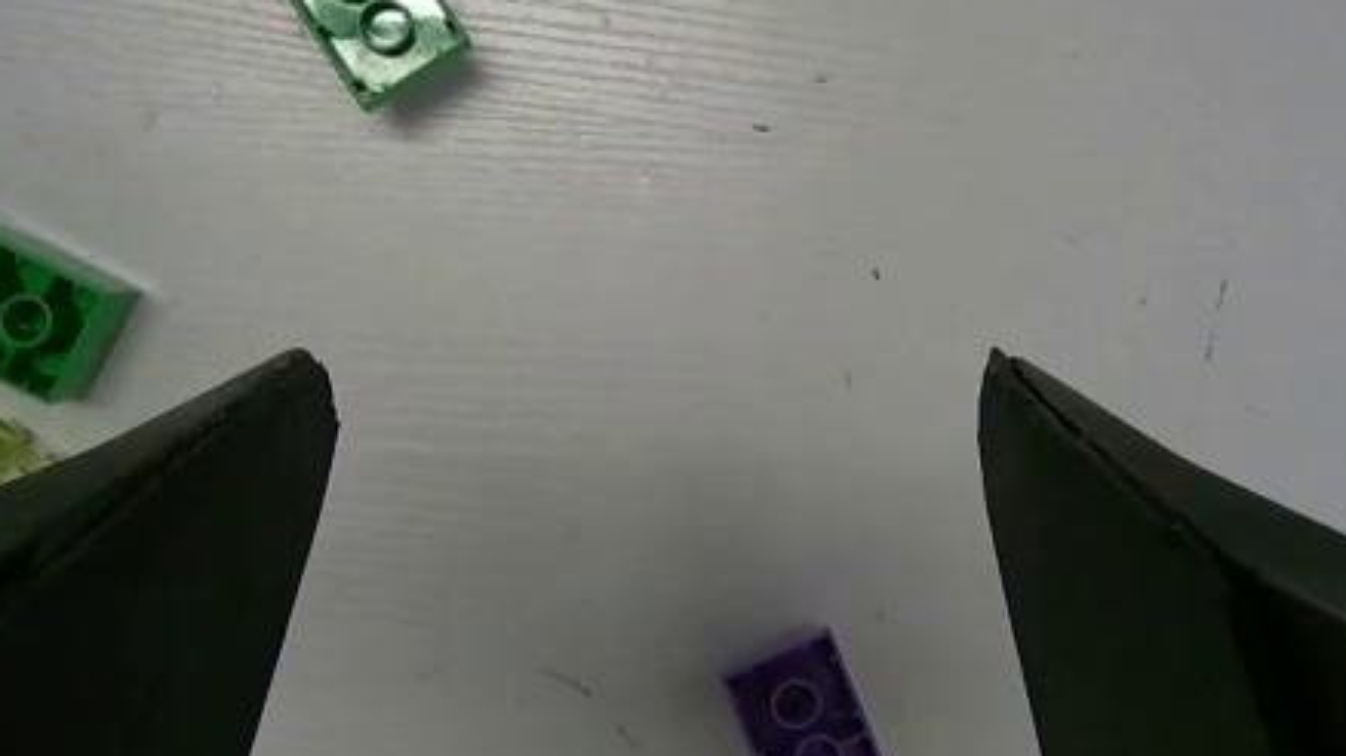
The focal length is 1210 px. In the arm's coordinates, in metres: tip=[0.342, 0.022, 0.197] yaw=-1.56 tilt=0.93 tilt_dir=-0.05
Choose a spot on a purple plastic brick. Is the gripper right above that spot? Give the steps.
Purple plastic brick: at (803, 720)
Where the gripper would land: (628, 334)
Error right in the picture ≈ 0.047 m
Error up in the picture ≈ -0.102 m
Picture right, in the arm's axes = (cos(yaw), sin(yaw)) = (cos(-1.56), sin(-1.56)) = (0.011, -1.000)
Picture up, in the arm's axes = (-sin(yaw), cos(yaw)) = (1.000, 0.011)
Move = error right × picture right + error up × picture up = 0.047 × (0.011, -1.000) + (-0.102) × (1.000, 0.011) = (-0.101, -0.048) m
Target = tip + move = (0.342, 0.022) + (-0.101, -0.048) = (0.241, -0.026) m
Length of the move = √((-0.101)² + (-0.048)²) = 0.112 m
Lined up (within 0.02 m)? 0.112 ≥ 0.02, so no
